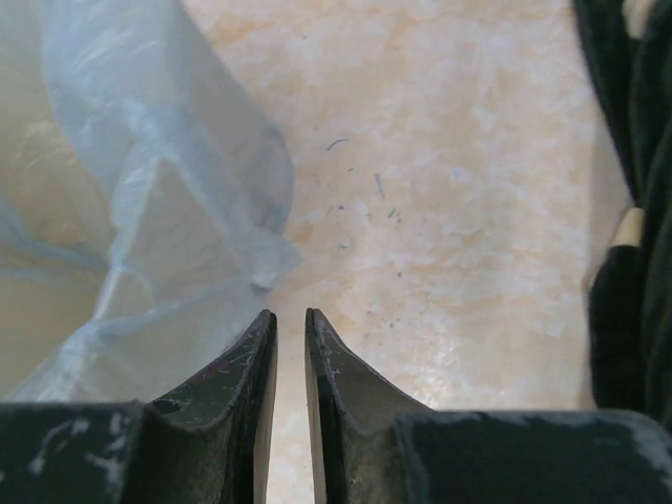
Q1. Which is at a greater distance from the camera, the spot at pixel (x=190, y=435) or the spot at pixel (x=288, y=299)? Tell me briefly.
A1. Probably the spot at pixel (x=288, y=299).

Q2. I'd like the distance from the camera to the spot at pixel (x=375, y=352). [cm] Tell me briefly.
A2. 38.2 centimetres from the camera.

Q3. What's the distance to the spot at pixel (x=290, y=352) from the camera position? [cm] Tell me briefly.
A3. Close to 38.2 centimetres.

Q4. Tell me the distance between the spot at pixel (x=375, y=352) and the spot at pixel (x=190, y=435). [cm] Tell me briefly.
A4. roughly 35.0 centimetres

